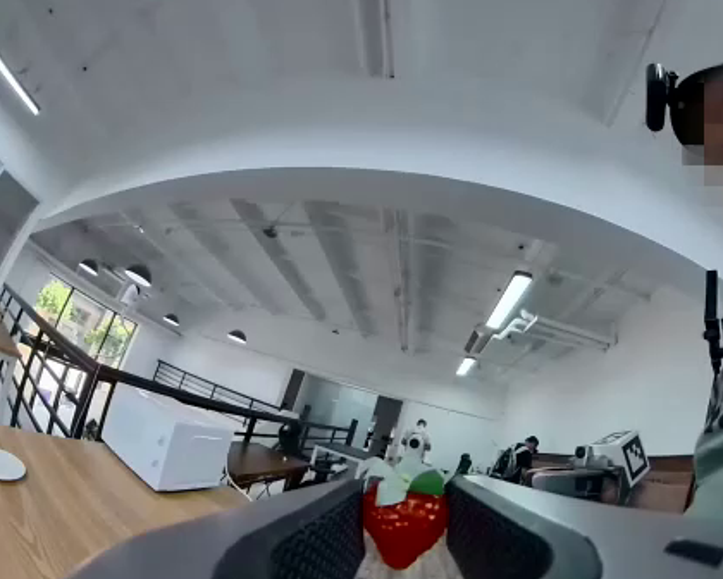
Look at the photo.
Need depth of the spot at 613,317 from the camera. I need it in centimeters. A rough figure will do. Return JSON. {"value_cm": 231}
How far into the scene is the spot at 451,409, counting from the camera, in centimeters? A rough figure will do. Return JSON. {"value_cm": 491}
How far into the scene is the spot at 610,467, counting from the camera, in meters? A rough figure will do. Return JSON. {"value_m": 0.20}
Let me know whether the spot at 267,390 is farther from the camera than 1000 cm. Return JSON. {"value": false}
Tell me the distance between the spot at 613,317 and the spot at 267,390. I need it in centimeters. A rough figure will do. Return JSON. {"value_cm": 691}
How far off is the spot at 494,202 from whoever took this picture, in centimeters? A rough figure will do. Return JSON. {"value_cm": 102}
